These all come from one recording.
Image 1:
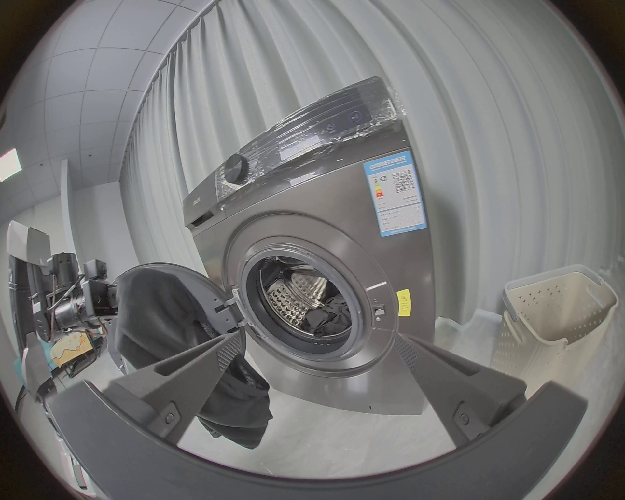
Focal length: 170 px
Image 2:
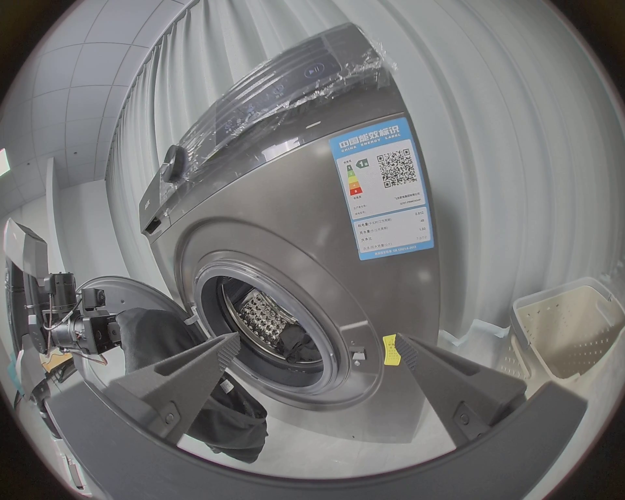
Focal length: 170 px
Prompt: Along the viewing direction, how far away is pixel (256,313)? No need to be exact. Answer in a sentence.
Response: The z-distance from the camera to pixel (256,313) is 20 inches.

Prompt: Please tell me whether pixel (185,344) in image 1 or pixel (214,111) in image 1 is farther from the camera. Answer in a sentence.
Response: Measured from the camera, the farther of pixel (185,344) in image 1 and pixel (214,111) in image 1 is pixel (214,111) in image 1.

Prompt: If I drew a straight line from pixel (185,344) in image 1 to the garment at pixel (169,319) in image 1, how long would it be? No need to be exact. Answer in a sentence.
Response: distance from pixel (185,344) in image 1 to the garment at pixel (169,319) in image 1 is roughly 3 inches

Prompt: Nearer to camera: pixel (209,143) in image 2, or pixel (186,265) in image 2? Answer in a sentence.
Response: Looking at pixel (209,143) in image 2 and pixel (186,265) in image 2, the camera sits closer to pixel (209,143) in image 2.

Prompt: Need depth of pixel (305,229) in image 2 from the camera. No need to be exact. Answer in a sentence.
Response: From where the picture was taken, pixel (305,229) in image 2 is about 6 inches away.

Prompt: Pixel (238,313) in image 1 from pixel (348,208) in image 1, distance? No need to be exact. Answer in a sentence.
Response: The distance from pixel (238,313) in image 1 to pixel (348,208) in image 1 is 17 inches.

